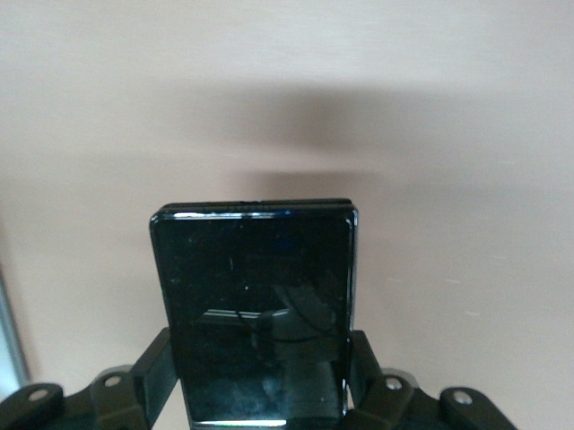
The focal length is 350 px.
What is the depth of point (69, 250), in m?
0.258
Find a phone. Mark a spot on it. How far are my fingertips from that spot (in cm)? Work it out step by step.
Where the fingertips would meet: pixel (266, 342), depth ≈ 16.4 cm
Phone: pixel (257, 273), depth ≈ 12.3 cm
Forward = object depth − fingertip depth = 12.3 − 16.4 = -4.1 cm
Right of the fingertips ≈ 0.0 cm
Down from the fingertips ≈ -3.9 cm
Distance = √(forward² + right² + down²) = √((-4.1)² + 0.0² + (-3.9)²) = 5.7 cm
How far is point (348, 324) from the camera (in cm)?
13.1
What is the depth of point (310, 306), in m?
0.128
